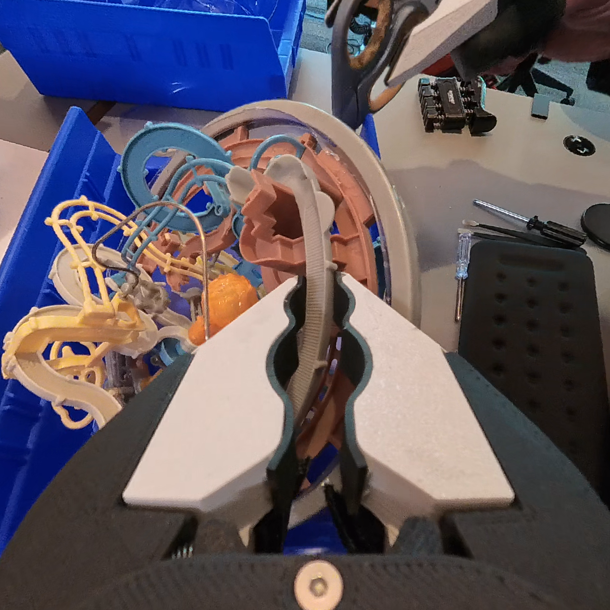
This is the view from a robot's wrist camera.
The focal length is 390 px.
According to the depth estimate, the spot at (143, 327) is 6.7 inches from the camera.
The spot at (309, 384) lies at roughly 5.2 inches from the camera.
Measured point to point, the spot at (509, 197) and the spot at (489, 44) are 8.0 inches apart.
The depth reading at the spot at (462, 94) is 18.1 inches.
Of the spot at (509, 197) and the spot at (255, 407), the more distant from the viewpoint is the spot at (509, 197).
